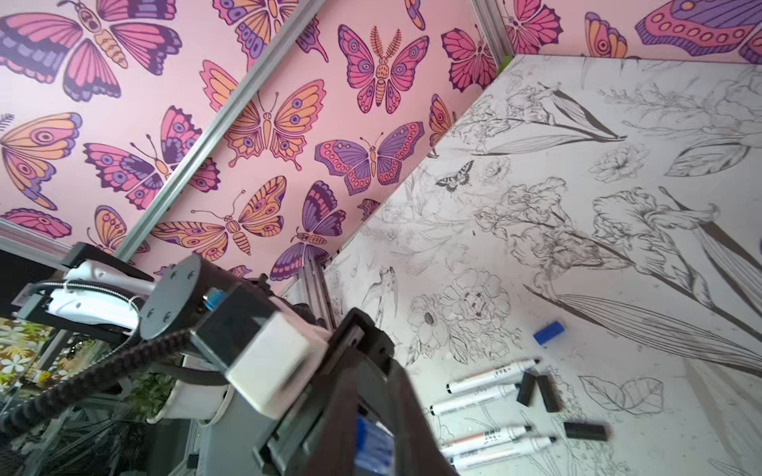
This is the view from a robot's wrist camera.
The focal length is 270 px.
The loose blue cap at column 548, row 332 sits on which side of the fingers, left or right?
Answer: Right
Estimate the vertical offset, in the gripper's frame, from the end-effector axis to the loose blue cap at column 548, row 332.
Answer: Down 16.8 cm
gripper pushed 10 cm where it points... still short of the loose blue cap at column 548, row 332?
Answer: Yep
